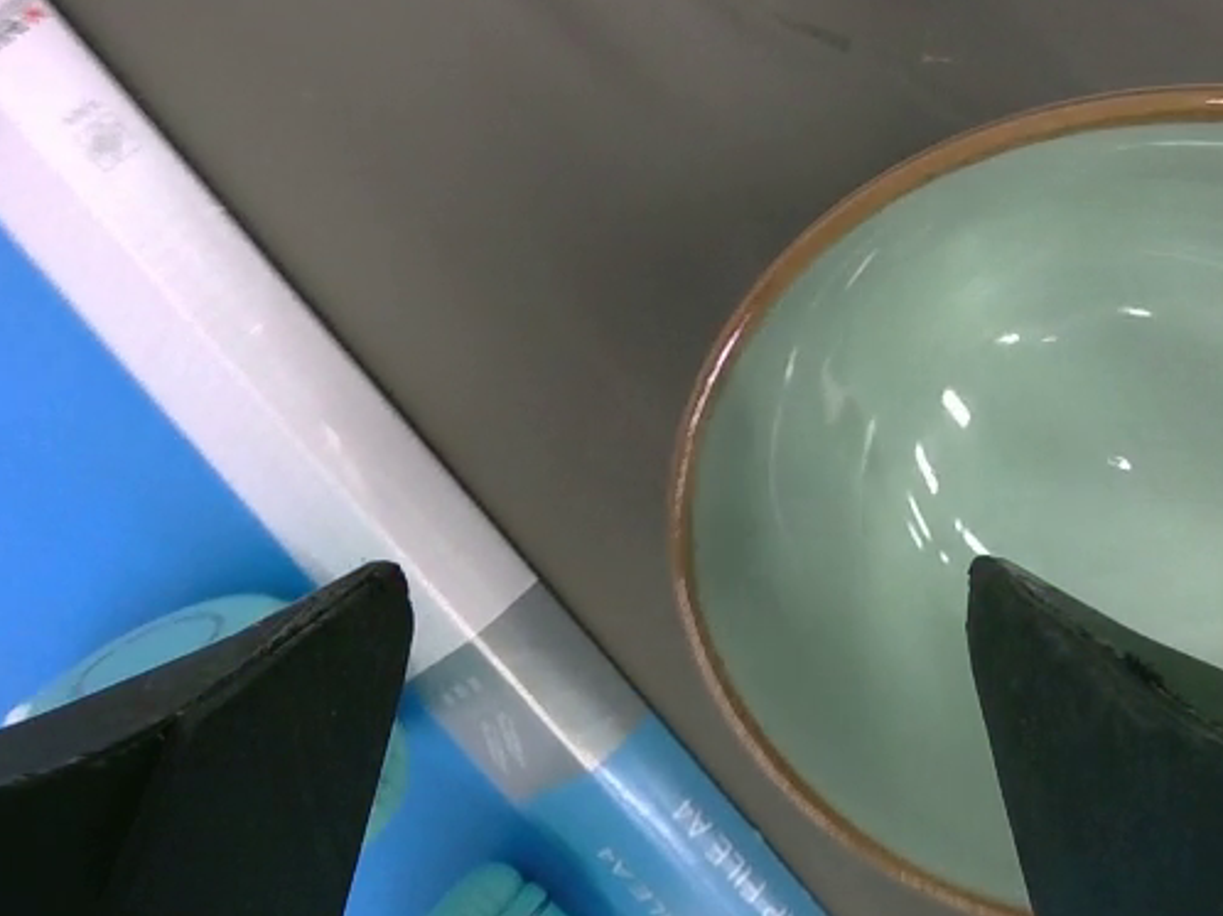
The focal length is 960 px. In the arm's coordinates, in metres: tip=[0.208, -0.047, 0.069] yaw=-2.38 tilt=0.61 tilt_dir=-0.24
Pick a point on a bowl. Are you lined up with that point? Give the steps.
Bowl: at (1121, 347)
Going straight down, the gripper lands at: (684, 584)
Error right in the image ≈ 0.059 m
Error up in the image ≈ 0.033 m
Image right, in the arm's axes = (cos(yaw), sin(yaw)) = (cos(-2.38), sin(-2.38)) = (-0.724, -0.690)
Image up, in the arm's axes = (-sin(yaw), cos(yaw)) = (0.690, -0.724)
Move = error right × image right + error up × image up = 0.059 × (-0.724, -0.690) + 0.033 × (0.690, -0.724) = (-0.020, -0.065) m
Target = tip + move = (0.208, -0.047) + (-0.020, -0.065) = (0.188, -0.112) m
Length of the move = √((-0.020)² + (-0.065)²) = 0.068 m
Lined up (within 0.02 m)? 0.068 ≥ 0.02, so no
